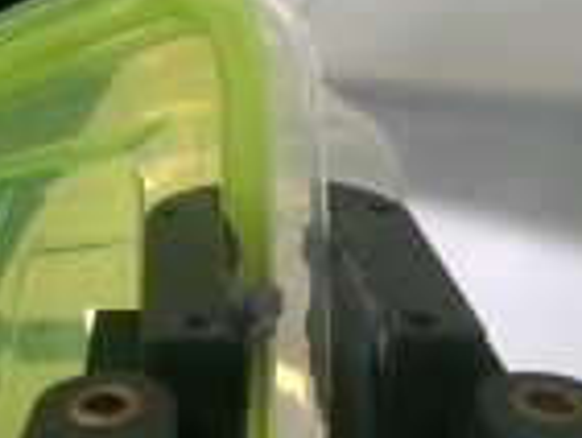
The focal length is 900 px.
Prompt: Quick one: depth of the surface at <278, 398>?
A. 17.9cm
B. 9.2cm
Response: B

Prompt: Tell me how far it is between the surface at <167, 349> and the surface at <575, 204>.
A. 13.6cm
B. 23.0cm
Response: B

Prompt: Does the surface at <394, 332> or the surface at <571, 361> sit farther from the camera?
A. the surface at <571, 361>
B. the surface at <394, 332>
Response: A

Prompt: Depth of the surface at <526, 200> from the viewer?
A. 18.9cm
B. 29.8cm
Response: B

